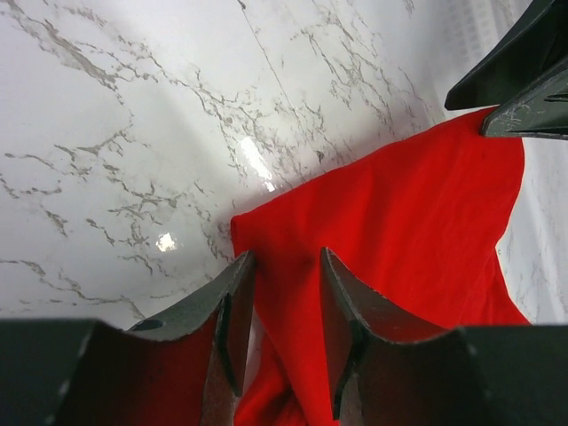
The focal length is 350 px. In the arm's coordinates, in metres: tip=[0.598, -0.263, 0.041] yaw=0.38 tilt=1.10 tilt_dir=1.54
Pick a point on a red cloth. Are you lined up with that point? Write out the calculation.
Red cloth: at (413, 215)
Where the gripper would land if lowered straight down: (283, 257)
Gap right in the image ≈ 0.083 m
Gap up in the image ≈ 0.022 m
Image right, in the arm's axes = (cos(yaw), sin(yaw)) = (cos(0.38), sin(0.38)) = (0.929, 0.371)
Image up, in the arm's axes = (-sin(yaw), cos(yaw)) = (-0.371, 0.929)
Move = gap right × image right + gap up × image up = 0.083 × (0.929, 0.371) + 0.022 × (-0.371, 0.929) = (0.069, 0.051) m
New position = tip + move = (0.598, -0.263) + (0.069, 0.051) = (0.667, -0.212) m
Length of the move = √(0.069² + 0.051²) = 0.086 m
Lined up (within 0.02 m)? 0.086 ≥ 0.02, so no
